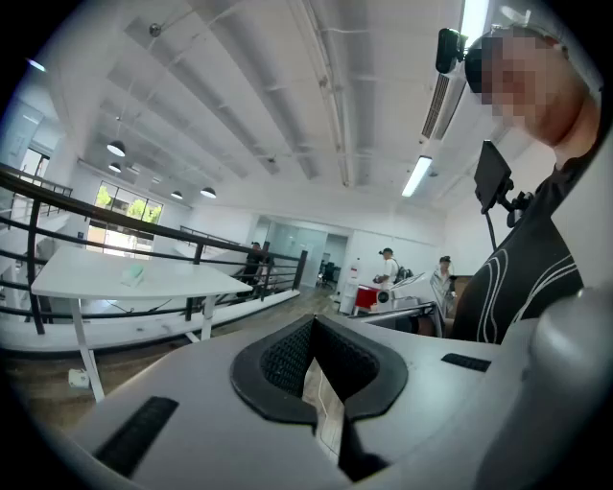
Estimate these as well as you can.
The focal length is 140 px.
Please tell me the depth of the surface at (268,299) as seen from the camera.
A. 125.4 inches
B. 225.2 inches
A
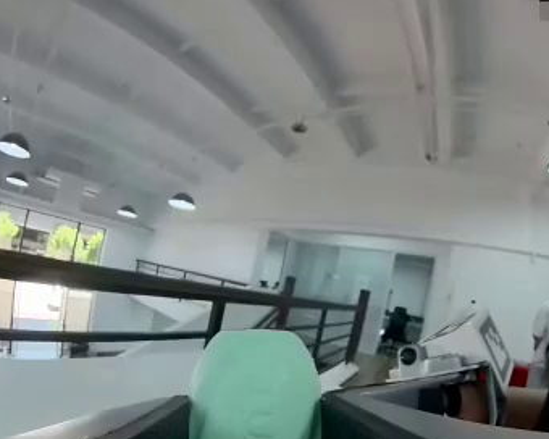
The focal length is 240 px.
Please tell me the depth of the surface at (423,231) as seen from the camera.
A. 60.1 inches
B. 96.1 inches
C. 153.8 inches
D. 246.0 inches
C
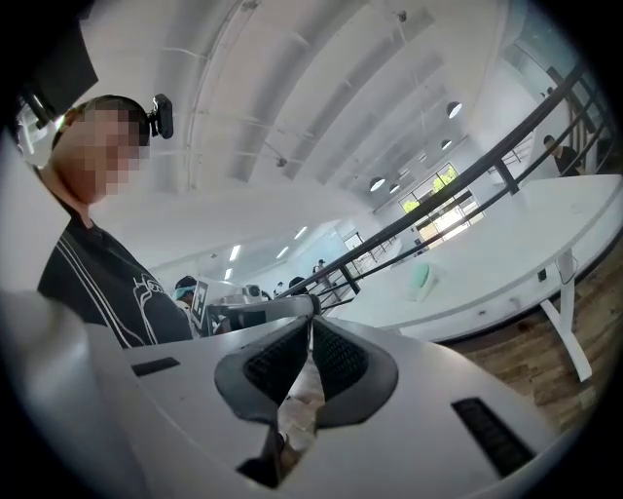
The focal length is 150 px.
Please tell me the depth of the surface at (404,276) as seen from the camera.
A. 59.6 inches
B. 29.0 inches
B
